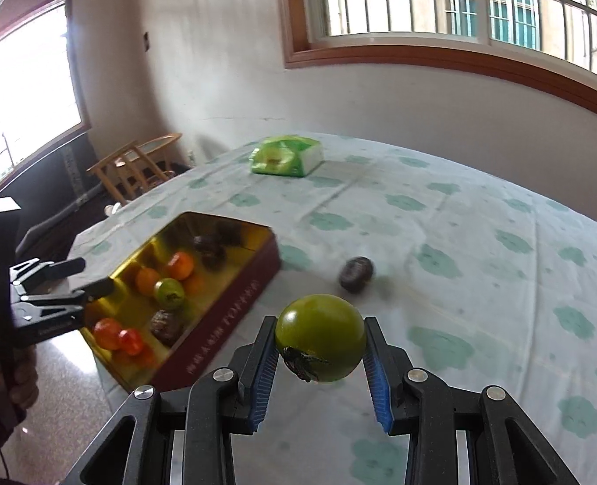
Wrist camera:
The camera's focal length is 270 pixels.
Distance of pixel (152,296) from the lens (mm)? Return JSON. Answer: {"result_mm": 320}
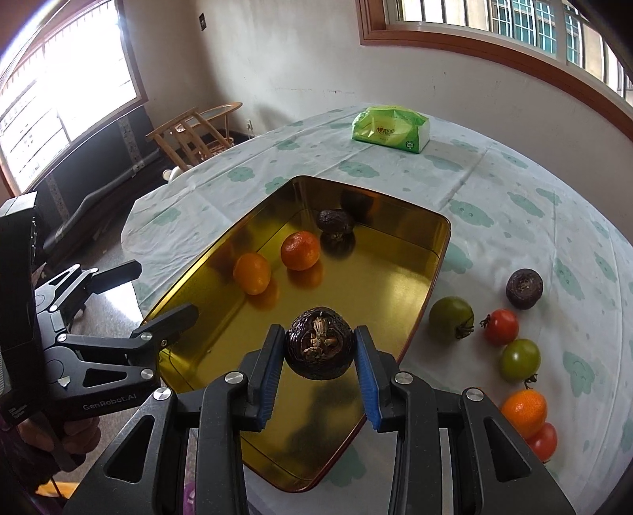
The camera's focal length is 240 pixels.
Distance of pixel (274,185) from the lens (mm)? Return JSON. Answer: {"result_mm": 349}
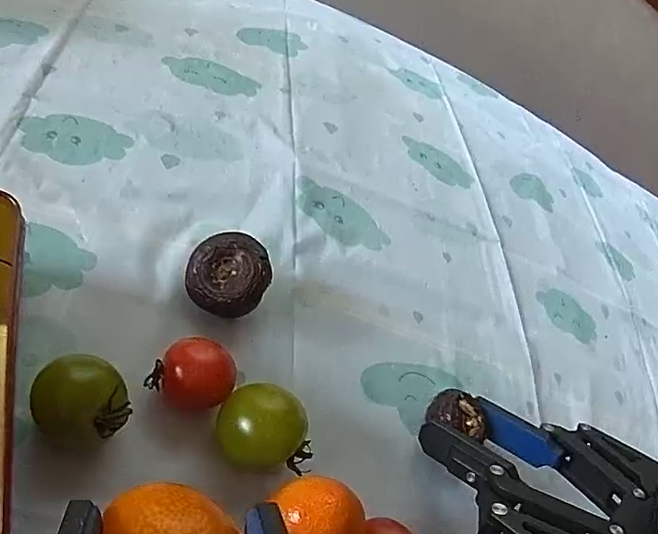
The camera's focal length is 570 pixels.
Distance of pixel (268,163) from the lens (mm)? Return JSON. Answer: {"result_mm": 354}
